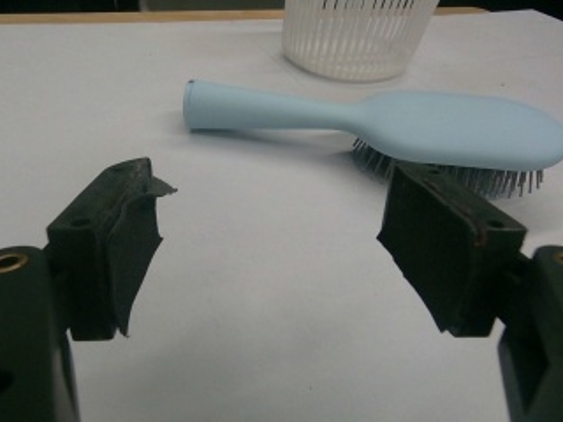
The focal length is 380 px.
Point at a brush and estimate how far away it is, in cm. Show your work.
Pixel: (488, 138)
Edge pixels: (185, 91), (562, 159)
Apparent size = √((562 − 185)² + (159 − 91)²) = 383 px
True size ≈ 21.7 cm
Distance from the camera = focal length × true size / apparent size = 380 × 21.7 / 383 = 21.5 cm
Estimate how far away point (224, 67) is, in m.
0.331
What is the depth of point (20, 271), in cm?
6.8
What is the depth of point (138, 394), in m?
0.130
